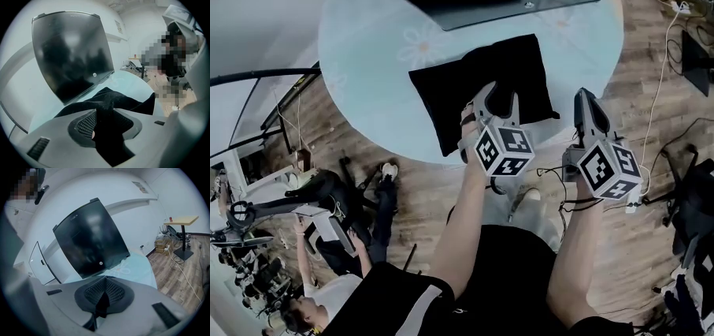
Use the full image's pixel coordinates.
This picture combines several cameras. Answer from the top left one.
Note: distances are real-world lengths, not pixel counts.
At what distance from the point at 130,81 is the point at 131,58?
4.084ft

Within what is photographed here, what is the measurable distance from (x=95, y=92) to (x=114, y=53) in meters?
1.580

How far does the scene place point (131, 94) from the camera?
0.182 metres

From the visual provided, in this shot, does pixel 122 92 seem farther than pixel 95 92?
No

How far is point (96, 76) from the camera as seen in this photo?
26.4 cm

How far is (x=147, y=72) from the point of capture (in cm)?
168.7

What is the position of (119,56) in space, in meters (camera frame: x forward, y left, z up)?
(1.562, -0.494, 0.988)

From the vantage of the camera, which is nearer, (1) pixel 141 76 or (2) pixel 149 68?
(1) pixel 141 76

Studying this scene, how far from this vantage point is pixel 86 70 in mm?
219

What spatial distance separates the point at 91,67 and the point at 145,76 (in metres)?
2.011

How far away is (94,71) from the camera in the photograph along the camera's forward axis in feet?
0.822

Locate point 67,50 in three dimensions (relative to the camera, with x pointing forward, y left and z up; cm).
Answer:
(14.4, 14.5, 13.2)

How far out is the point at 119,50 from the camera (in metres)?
1.531

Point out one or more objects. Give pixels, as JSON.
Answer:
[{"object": "bag", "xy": [131, 101]}]

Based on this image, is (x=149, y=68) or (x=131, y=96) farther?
(x=149, y=68)

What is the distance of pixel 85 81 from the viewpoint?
0.737 feet

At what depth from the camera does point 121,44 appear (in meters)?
1.552

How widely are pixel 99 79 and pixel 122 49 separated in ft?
6.600
